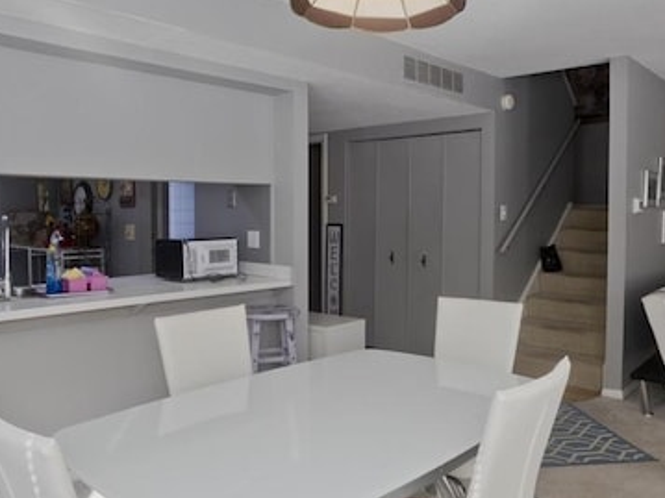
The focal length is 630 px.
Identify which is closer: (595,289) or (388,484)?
(388,484)

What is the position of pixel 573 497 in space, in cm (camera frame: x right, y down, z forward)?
(110, 114, 286)

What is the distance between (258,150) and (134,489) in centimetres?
268

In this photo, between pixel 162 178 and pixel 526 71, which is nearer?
pixel 162 178

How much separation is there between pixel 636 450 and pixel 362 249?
10.2 feet

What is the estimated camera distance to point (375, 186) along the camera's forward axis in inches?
229

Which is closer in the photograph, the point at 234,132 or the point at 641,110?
the point at 234,132

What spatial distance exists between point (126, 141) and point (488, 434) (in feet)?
8.12

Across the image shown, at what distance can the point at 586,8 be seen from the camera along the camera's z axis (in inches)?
129

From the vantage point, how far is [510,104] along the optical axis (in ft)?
16.4

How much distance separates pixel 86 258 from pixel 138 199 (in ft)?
2.39

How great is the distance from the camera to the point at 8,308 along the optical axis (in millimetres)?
2732

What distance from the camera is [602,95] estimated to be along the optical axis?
650cm

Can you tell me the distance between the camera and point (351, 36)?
357 cm

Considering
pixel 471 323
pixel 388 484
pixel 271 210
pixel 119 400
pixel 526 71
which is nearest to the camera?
pixel 388 484

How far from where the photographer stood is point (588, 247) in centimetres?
592

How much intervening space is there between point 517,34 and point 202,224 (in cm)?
246

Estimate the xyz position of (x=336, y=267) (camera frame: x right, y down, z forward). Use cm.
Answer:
(4, 18, 612)

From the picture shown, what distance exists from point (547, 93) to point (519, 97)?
2.15 ft

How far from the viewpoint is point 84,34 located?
107 inches

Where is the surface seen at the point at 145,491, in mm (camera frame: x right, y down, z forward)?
(-420, 545, 1421)

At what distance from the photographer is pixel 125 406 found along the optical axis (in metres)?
3.25

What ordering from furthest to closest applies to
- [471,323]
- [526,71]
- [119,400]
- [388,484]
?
[526,71] → [119,400] → [471,323] → [388,484]
